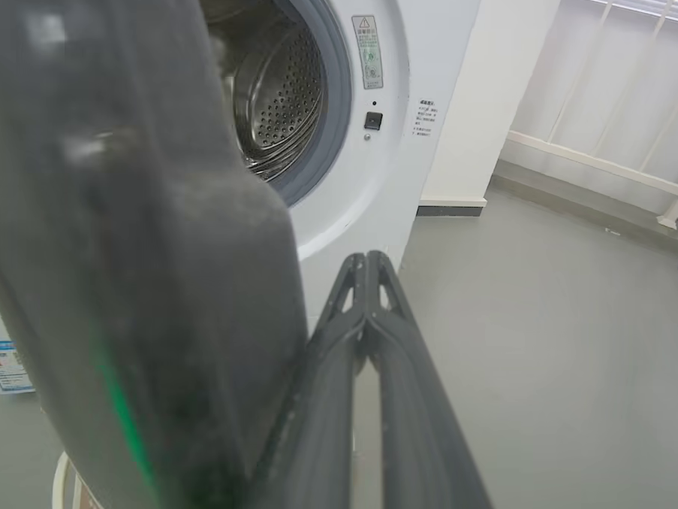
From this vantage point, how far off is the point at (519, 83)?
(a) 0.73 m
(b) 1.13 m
(b) 1.13 m

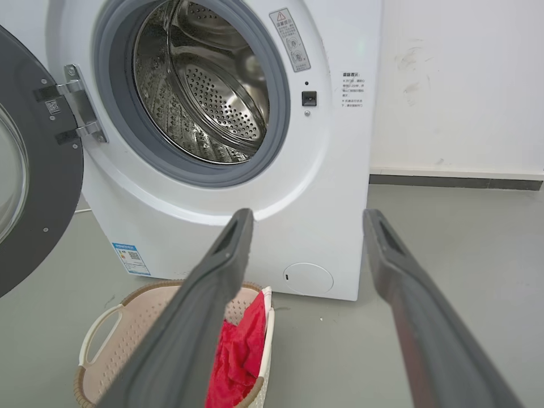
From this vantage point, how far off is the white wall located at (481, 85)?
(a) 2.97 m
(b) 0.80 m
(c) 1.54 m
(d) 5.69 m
(b) 0.80 m

